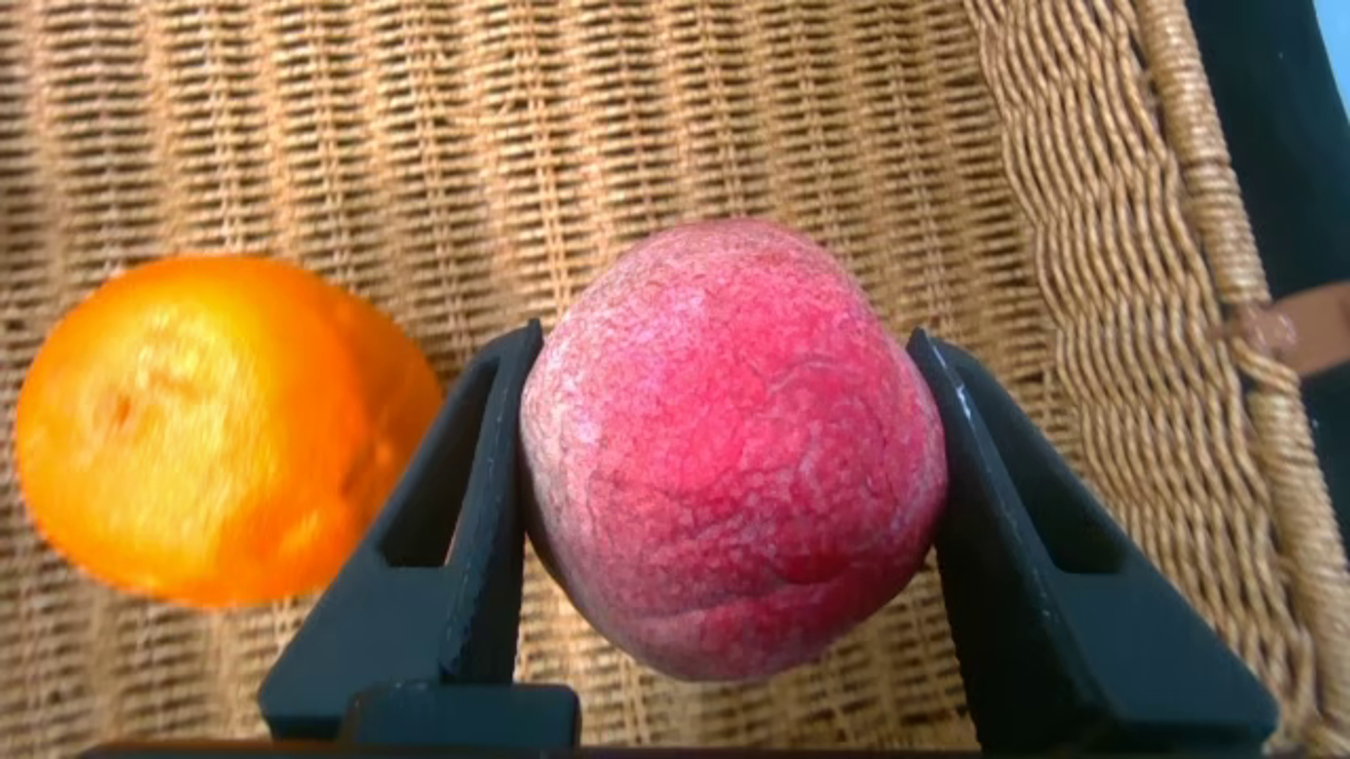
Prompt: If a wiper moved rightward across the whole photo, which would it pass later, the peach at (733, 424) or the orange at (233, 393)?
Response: the peach

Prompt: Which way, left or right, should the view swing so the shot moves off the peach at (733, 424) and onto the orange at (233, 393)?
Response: left

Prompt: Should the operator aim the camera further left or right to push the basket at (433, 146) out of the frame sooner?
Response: right

